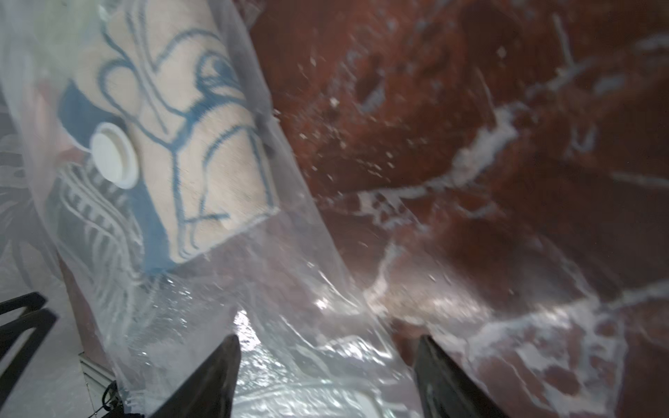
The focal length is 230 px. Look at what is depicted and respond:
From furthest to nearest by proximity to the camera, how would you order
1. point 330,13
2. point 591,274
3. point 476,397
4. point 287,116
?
point 287,116 → point 330,13 → point 591,274 → point 476,397

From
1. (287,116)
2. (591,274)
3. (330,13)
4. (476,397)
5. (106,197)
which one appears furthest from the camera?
(106,197)

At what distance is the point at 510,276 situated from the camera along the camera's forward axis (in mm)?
117

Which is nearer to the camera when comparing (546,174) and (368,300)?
(546,174)

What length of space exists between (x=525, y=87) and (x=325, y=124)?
0.334 ft

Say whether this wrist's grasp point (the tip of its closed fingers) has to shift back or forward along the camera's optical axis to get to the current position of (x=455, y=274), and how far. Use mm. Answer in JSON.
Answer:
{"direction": "forward", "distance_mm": 34}

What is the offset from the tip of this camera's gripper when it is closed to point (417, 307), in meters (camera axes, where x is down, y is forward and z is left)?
(0.005, 0.048, -0.054)

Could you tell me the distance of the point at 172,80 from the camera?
0.163 metres

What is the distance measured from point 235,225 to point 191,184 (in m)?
0.047

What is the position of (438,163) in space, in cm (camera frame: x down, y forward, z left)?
(-2.3, 12.5, -5.9)

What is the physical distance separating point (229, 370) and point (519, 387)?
14.6cm

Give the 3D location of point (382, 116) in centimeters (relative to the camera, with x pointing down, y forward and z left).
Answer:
(-5.1, 13.5, -3.1)

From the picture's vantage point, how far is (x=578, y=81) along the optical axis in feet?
0.313

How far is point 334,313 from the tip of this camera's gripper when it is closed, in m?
0.083

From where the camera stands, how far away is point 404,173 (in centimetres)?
13.4

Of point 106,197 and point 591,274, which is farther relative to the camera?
point 106,197

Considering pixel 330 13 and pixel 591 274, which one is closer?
pixel 591 274

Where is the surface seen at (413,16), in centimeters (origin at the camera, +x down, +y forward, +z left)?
(-9.2, 12.0, -4.4)

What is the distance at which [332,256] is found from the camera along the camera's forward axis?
0.549ft

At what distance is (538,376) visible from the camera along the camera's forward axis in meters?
0.118

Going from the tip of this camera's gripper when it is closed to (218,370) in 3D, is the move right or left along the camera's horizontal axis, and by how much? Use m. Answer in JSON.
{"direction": "left", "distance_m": 0.036}

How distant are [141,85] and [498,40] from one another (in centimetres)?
23.2

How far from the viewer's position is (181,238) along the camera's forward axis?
197 millimetres

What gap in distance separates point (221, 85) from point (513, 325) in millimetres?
215

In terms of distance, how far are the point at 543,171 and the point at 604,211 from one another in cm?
2.6

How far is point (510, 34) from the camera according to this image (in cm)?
10.3

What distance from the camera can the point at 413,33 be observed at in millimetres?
121
